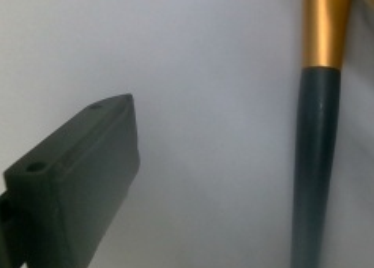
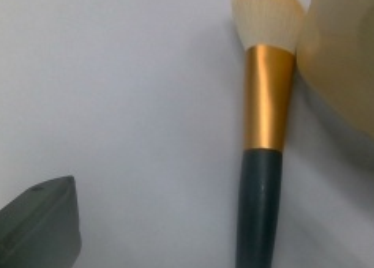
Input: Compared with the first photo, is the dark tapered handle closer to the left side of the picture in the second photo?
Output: yes
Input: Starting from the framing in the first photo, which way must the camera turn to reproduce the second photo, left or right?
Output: right
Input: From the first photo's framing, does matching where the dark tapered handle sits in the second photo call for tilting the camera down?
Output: no
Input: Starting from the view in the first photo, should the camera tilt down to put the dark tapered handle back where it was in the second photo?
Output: no
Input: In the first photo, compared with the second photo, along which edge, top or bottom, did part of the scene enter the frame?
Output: bottom
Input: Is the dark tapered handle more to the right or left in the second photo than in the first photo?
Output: left
